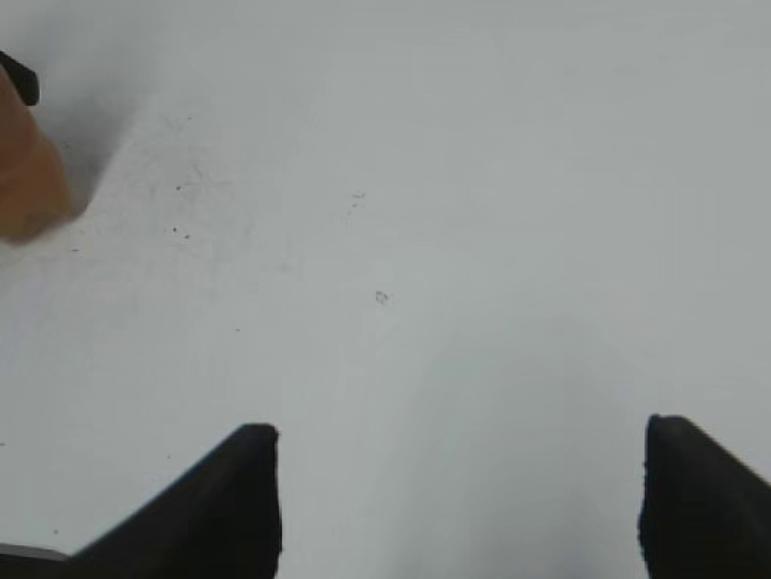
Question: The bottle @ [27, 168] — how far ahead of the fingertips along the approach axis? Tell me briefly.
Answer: Roughly 28.1 cm.

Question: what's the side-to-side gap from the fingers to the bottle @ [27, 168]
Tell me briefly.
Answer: From here, 22.1 cm left.

